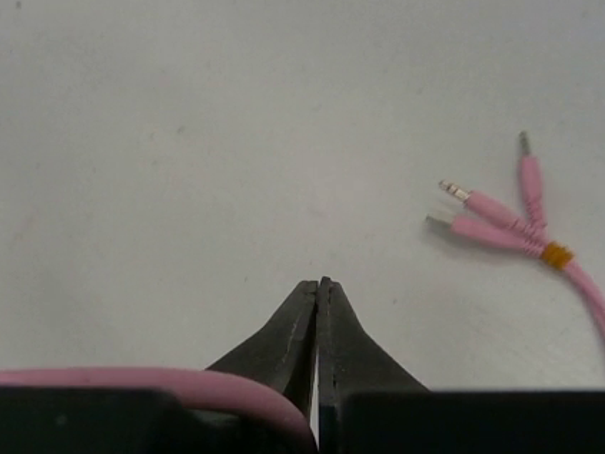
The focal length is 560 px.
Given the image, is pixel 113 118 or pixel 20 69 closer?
pixel 113 118

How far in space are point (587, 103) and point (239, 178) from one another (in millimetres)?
178

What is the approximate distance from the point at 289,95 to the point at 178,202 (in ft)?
0.281

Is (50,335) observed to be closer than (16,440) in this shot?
No

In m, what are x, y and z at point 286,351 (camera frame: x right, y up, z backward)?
(-0.003, -0.021, -0.096)

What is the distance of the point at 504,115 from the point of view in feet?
0.876

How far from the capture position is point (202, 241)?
0.299 metres

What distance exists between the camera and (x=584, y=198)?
0.240 m

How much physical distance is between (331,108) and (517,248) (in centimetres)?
12.5

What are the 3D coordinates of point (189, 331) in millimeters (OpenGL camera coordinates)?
(-56, -52, -281)

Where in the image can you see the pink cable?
(169,385)

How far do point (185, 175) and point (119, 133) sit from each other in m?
0.060

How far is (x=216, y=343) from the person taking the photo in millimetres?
274

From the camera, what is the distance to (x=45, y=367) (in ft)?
0.991

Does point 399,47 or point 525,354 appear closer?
point 525,354

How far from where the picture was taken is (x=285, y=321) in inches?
4.45

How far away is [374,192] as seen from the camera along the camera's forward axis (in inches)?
10.84

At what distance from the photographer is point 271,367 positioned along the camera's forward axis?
0.294 feet
